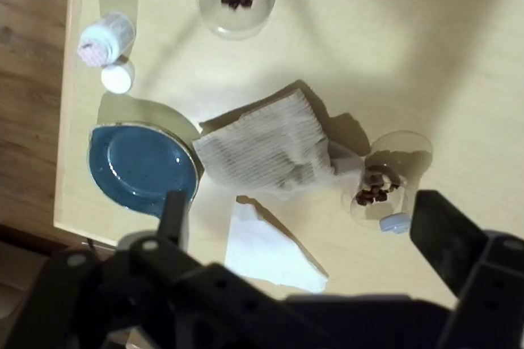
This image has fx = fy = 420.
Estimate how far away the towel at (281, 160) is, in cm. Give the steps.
Actual size ≈ 13.2 cm
Edge pixels: (257, 109), (296, 191)
Size in the image = √((296 - 257)² + (191 - 109)²) = 91 px
Depth = focal length × actual size / size in the image = 420 × 13.2 / 91 = 60.9 cm
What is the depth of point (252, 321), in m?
0.080
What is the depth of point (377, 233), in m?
0.701
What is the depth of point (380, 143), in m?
0.601
